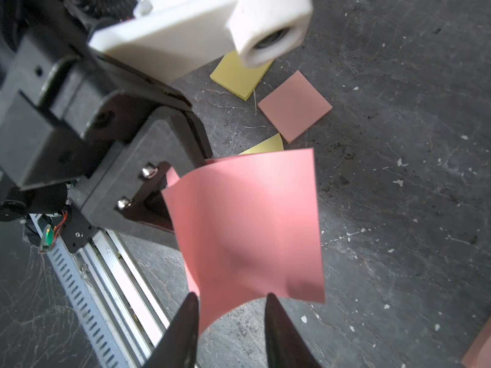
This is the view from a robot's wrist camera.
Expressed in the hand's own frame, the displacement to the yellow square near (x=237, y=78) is 3 millimeters to the right, 82 millimeters up and 304 millimeters forward.
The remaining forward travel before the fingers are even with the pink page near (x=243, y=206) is 20 millimeters.
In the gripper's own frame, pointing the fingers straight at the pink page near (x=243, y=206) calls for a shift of 4 millimeters to the right and 36 millimeters up.
